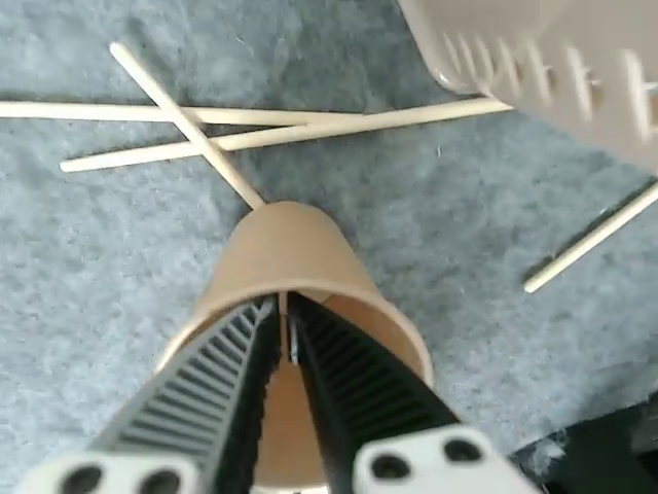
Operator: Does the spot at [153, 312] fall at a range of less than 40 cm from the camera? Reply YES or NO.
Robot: YES.
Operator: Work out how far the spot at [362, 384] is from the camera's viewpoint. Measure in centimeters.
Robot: 9.5 cm.
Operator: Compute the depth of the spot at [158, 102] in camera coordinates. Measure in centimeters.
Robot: 17.0 cm.
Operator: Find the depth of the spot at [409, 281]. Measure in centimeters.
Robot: 21.4 cm.
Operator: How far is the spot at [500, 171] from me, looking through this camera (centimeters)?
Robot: 18.5 cm.
